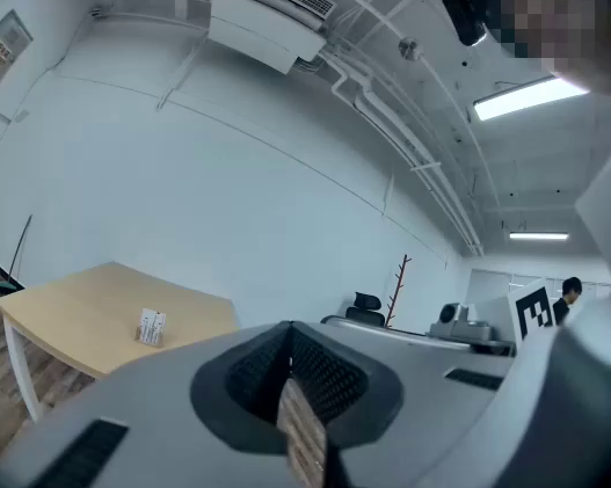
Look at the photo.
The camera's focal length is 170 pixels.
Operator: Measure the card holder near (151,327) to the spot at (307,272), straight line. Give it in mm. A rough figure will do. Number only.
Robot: 1201
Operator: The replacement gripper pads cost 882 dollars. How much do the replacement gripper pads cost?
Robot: 882 dollars
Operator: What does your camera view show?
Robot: It shows a wide-angle view of a white-walled room with a light wood table, exposed ceiling pipes, and a dark gripper part in the foreground.
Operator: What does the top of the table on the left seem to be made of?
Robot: Light-coloured wood
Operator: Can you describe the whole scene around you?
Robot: You are in a bright room with plain white walls, pipes along the ceiling and long rectangular lights. A light wood table with a small printed card standing on it is on the left, and a grey surface fills much of the foreground. Further back on the right are a coat stand, a black chair back, a black-and-white square marker and a person with dark hair.
